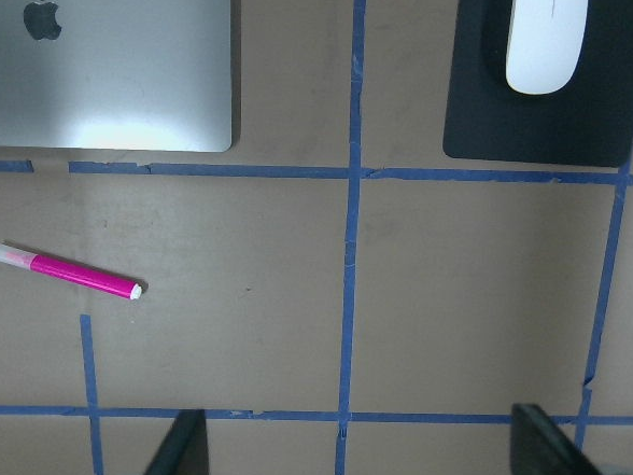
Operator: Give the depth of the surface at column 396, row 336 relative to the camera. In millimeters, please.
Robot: 474 mm.
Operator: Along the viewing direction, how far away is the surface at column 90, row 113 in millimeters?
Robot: 421 mm.
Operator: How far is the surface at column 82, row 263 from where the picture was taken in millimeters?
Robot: 457 mm.
